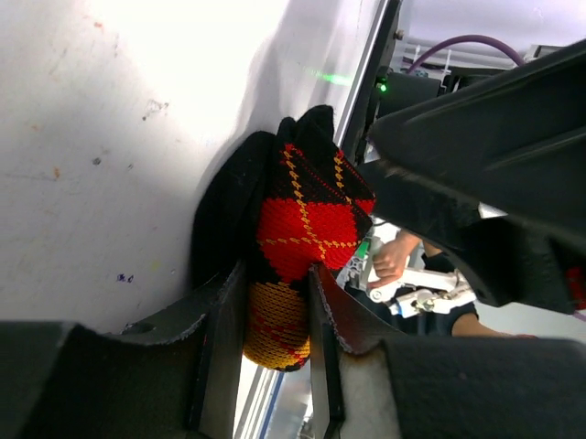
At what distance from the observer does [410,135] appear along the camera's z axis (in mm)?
105

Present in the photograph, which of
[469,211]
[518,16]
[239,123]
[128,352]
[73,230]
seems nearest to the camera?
[128,352]

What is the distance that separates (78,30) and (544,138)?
117 mm

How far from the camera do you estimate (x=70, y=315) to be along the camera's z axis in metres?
0.074

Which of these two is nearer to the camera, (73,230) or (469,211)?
(73,230)

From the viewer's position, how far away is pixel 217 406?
0.276ft

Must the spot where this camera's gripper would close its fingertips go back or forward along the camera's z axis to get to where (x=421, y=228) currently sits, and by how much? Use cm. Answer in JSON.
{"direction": "forward", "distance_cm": 4.3}

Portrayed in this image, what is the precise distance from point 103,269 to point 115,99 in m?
0.037

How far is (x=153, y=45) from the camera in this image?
0.243ft

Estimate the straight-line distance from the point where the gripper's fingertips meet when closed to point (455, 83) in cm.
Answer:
26.7

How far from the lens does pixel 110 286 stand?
0.083 metres

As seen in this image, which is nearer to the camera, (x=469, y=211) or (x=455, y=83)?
(x=469, y=211)

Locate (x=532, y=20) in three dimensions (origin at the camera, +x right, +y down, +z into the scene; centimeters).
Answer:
(37.5, -31.4, 55.2)

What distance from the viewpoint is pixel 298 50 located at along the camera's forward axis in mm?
154

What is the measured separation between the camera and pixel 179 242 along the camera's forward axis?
0.350ft

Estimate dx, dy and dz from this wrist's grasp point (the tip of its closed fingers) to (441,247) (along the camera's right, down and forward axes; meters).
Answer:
(0.088, -0.004, 0.046)

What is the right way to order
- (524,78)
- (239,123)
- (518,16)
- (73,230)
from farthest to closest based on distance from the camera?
1. (518,16)
2. (239,123)
3. (524,78)
4. (73,230)

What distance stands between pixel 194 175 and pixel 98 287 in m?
0.040

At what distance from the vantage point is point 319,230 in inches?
5.12

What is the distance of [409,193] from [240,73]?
118 mm

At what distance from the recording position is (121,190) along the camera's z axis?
7.7 cm

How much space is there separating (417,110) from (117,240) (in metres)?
0.088

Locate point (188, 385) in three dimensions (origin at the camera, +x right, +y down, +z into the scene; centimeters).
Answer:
(-1.8, 2.9, 6.2)

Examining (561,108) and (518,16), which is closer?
(561,108)

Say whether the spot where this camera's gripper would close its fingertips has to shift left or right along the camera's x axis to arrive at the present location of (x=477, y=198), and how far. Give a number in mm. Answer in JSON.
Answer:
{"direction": "right", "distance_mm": 60}

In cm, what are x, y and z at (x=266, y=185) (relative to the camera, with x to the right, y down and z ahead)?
(-0.9, -1.3, 13.0)
